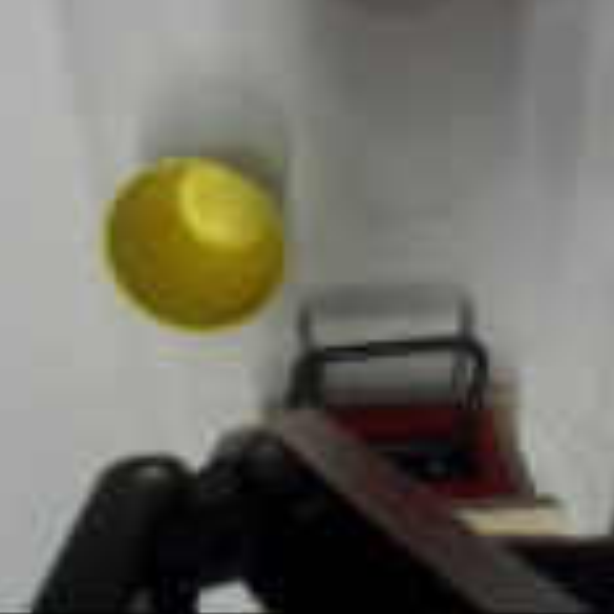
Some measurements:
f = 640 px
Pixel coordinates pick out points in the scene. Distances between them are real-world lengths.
[INFO] pixel (70, 55) ↔ pixel (18, 459) distance: 24.8 cm
[INFO] pixel (275, 359) rearward offset from pixel (307, 13): 7.3 cm
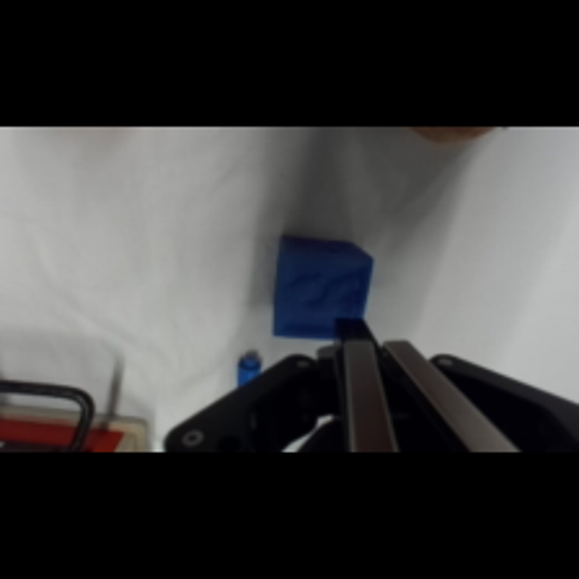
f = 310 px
[INFO] pixel (505, 189) ↔ pixel (236, 342) distance: 22.5 cm
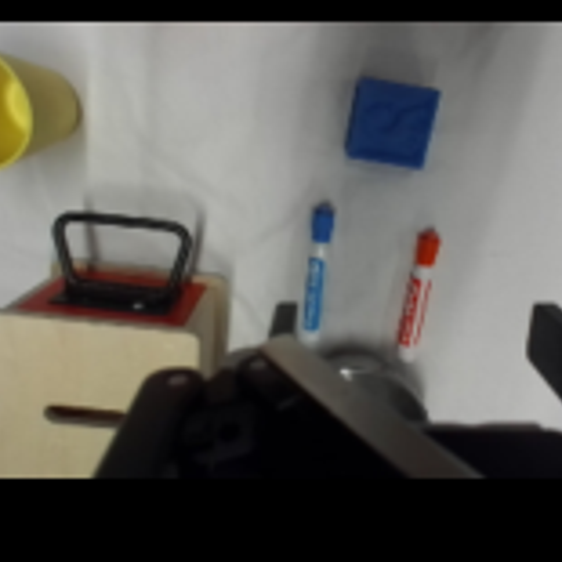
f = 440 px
[INFO] pixel (306, 45) ↔ pixel (63, 45) distance: 18.2 cm
